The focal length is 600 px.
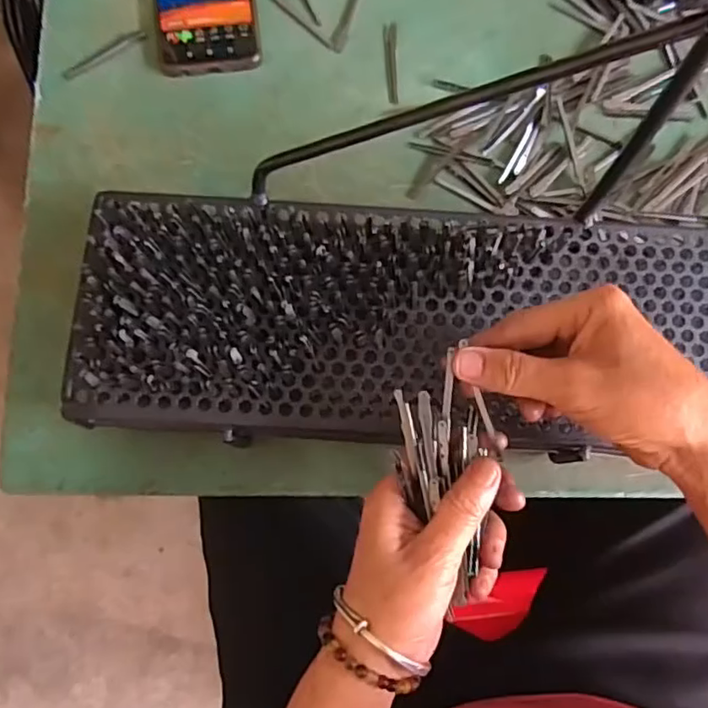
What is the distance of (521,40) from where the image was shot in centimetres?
48.9

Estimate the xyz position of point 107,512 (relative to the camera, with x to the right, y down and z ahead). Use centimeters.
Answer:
(-40.6, 26.9, 101.0)

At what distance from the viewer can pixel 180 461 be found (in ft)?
1.38

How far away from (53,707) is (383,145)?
100.9 centimetres

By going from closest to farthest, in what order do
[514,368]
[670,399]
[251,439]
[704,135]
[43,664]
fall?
[670,399] < [514,368] < [251,439] < [704,135] < [43,664]

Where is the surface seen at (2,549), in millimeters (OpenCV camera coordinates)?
(-584, 333, 1025)

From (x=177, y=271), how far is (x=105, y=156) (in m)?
0.17

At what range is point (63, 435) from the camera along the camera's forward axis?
42.2cm

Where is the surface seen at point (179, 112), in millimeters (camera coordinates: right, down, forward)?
(-129, -178, 480)

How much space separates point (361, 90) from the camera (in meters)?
0.48

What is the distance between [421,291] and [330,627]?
198 millimetres

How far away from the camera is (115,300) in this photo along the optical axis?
1.183 ft

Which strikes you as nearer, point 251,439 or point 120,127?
point 251,439

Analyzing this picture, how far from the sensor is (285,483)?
41.4cm

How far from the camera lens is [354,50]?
1.598 ft

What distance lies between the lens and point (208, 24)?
0.49m

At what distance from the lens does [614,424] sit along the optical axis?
25.8cm

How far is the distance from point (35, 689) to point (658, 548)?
1012mm

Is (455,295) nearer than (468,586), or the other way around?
(468,586)

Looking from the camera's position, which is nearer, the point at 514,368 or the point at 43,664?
the point at 514,368

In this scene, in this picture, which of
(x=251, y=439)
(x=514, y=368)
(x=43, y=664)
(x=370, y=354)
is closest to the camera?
(x=514, y=368)

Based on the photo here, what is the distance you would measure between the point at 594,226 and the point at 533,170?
0.315 ft

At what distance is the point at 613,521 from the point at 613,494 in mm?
145
